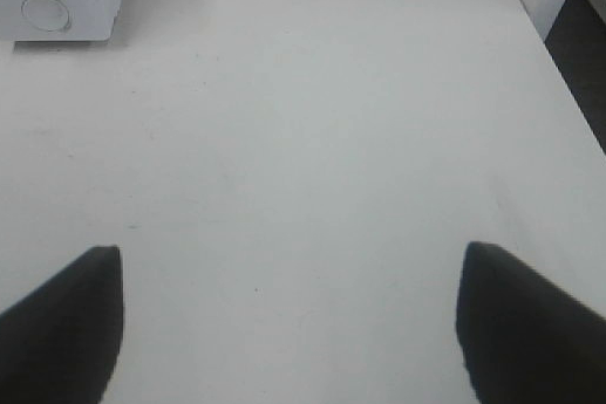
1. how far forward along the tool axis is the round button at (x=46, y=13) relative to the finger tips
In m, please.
0.382 m along the approach axis.
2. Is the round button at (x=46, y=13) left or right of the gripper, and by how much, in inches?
Best guess: 7.5 in left.
